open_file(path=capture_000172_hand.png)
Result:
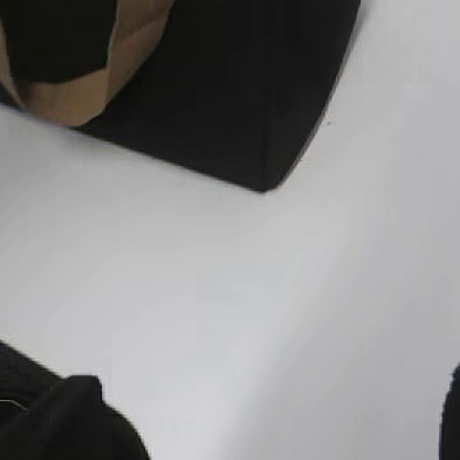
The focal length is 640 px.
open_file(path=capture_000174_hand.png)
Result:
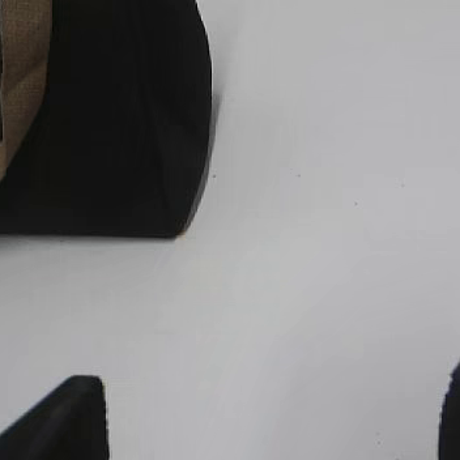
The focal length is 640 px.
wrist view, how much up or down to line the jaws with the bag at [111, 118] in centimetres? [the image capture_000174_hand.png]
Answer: 1.1 centimeters up.
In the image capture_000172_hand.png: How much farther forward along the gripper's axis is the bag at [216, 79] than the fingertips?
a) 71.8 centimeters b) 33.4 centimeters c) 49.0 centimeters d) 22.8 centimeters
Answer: d
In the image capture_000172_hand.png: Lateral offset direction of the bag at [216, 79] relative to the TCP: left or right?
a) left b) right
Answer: a
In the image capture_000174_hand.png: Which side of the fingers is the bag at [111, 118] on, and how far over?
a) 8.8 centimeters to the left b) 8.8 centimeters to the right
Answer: a
